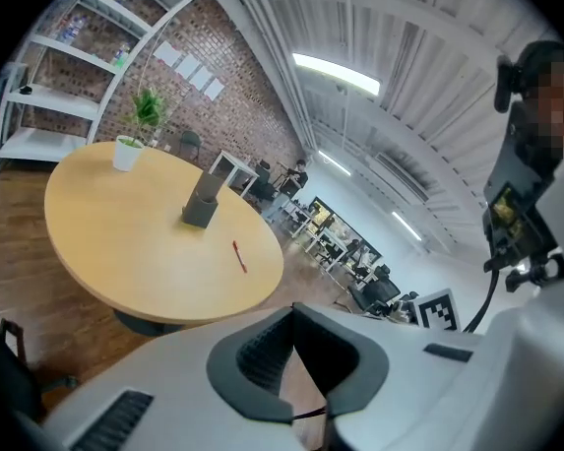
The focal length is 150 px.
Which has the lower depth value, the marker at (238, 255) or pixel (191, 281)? Pixel (191, 281).
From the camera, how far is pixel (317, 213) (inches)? 177.9 in.
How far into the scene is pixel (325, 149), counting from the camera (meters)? 4.414 m.
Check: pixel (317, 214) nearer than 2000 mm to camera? No.
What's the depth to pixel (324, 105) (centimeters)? 268.0 cm.
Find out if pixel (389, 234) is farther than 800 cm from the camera No.
